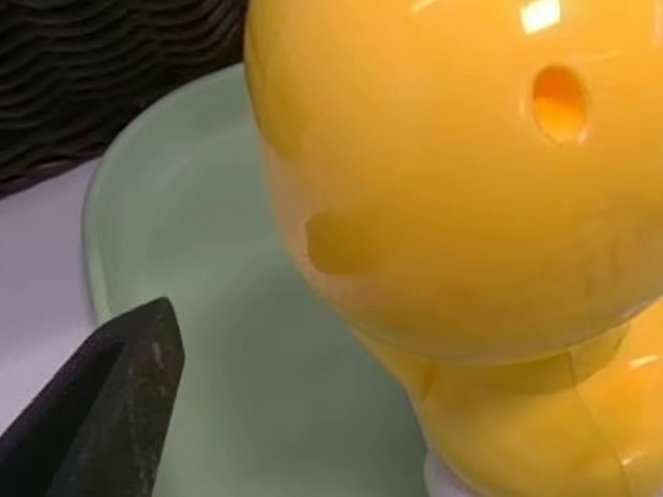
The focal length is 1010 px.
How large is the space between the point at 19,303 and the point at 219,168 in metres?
0.056

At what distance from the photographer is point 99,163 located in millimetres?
268

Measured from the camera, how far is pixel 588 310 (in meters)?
0.095

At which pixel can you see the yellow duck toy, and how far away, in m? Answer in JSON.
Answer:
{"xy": [491, 110], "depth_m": 0.085}

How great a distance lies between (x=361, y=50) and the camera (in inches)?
3.50

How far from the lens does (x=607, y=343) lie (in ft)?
0.406

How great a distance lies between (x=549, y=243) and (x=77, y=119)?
185 millimetres

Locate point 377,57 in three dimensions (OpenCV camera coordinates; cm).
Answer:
(0.4, -1.6, 8.8)

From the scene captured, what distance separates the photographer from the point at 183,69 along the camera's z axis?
251 millimetres

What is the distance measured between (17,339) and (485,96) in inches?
7.05

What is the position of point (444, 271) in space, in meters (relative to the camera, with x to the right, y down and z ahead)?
(0.011, 0.002, 0.092)

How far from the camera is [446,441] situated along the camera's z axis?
13.5cm

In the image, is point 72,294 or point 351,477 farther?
point 72,294

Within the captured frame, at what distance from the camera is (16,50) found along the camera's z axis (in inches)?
8.94

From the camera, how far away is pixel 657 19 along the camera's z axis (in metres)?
0.086

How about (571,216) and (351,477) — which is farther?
(351,477)

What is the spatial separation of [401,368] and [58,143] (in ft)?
0.491

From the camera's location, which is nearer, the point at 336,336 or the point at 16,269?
the point at 336,336
